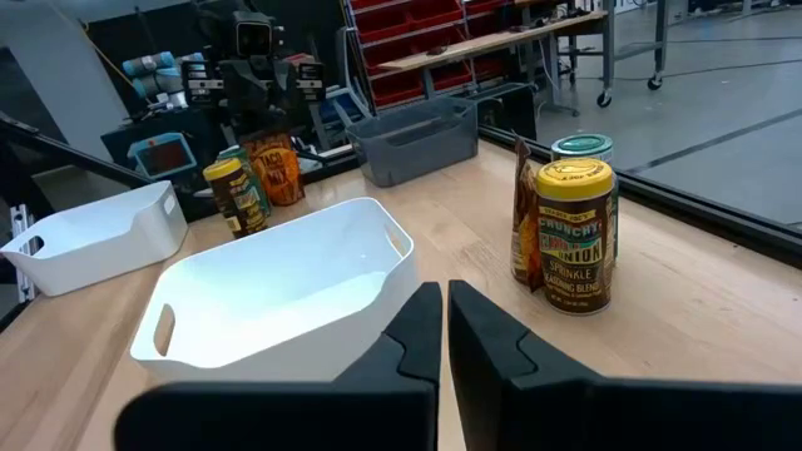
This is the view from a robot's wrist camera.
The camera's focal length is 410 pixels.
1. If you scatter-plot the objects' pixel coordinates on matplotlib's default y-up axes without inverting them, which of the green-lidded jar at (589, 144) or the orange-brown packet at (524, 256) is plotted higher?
the orange-brown packet
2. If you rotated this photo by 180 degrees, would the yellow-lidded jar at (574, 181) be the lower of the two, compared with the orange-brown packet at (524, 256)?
yes
